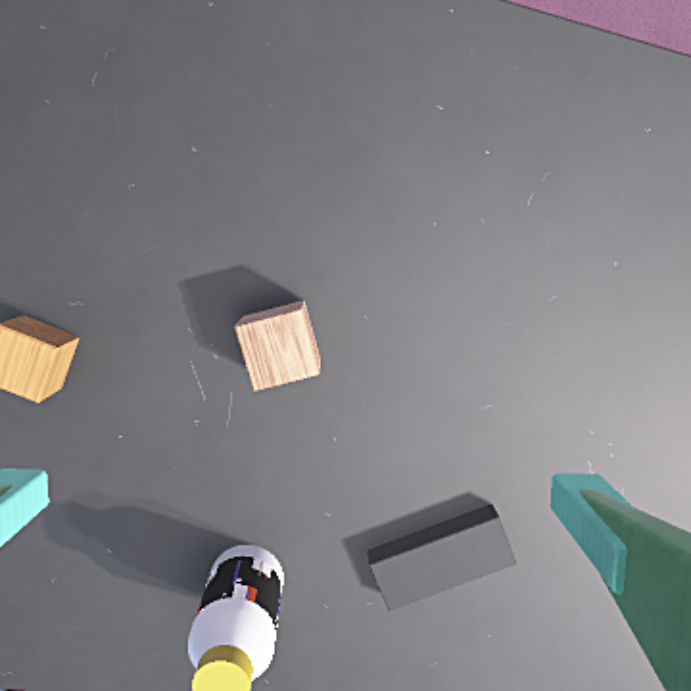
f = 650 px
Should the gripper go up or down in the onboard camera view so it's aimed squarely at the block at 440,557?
Down

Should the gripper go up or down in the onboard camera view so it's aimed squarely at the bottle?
Down

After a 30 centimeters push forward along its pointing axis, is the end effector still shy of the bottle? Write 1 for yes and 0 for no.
0

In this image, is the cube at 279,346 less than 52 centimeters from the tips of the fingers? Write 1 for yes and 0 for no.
1

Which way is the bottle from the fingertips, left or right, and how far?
5.1 centimeters left

